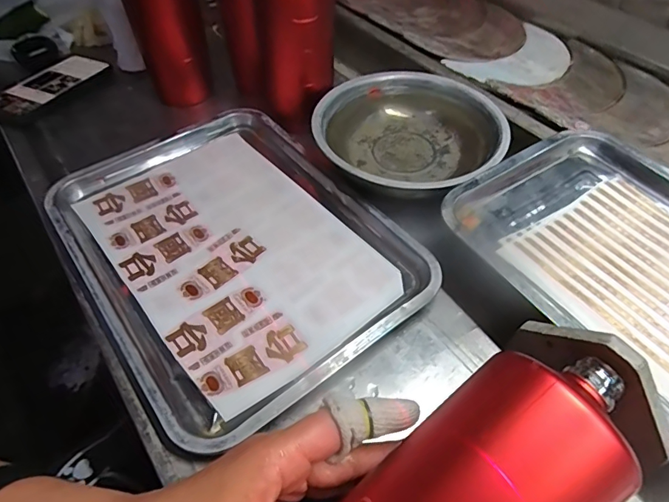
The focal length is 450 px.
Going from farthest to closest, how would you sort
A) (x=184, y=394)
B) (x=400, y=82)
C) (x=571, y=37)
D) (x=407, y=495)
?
(x=571, y=37) > (x=400, y=82) > (x=184, y=394) > (x=407, y=495)

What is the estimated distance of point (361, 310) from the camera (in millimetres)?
396

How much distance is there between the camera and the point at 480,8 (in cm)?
73.6

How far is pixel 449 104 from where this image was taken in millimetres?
536

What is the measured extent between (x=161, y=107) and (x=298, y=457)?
514mm

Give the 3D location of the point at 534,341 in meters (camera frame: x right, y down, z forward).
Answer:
(0.123, 0.056, 0.278)

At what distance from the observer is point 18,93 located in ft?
1.965

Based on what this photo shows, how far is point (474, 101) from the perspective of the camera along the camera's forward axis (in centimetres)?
52.3

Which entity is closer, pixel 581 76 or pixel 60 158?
pixel 60 158

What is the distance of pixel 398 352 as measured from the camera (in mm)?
374

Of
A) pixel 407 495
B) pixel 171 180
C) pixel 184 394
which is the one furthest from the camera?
pixel 171 180

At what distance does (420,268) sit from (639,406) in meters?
0.202

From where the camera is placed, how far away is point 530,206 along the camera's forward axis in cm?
41.7

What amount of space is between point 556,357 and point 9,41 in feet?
2.721

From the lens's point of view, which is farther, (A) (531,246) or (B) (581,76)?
(B) (581,76)

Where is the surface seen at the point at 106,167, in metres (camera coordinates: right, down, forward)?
(-0.252, -0.092, 0.499)

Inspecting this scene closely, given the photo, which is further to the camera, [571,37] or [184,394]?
[571,37]

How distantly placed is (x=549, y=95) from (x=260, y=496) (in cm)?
56.5

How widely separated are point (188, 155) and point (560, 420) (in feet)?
1.533

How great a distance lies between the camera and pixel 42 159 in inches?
21.37

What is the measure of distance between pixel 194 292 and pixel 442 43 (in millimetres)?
508

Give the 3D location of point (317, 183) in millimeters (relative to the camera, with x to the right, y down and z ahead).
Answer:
(-19, -76, 504)

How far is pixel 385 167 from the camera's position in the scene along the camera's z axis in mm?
497
